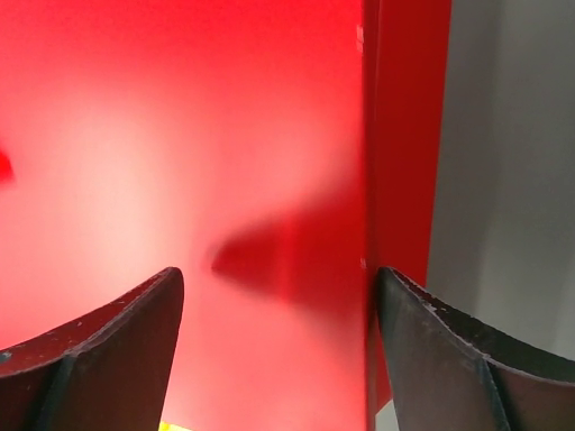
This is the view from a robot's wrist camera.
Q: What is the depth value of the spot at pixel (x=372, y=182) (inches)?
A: Estimated at 5.1 inches.
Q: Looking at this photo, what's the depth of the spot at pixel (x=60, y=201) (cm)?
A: I'd say 18.4 centimeters.
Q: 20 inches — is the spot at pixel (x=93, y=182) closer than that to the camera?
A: yes
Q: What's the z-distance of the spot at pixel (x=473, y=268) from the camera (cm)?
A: Depth: 17.4 centimeters.
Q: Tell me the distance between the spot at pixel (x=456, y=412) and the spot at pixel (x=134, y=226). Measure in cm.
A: That's roughly 12.8 centimeters.
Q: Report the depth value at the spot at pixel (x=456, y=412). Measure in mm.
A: It's roughly 80 millimeters from the lens.
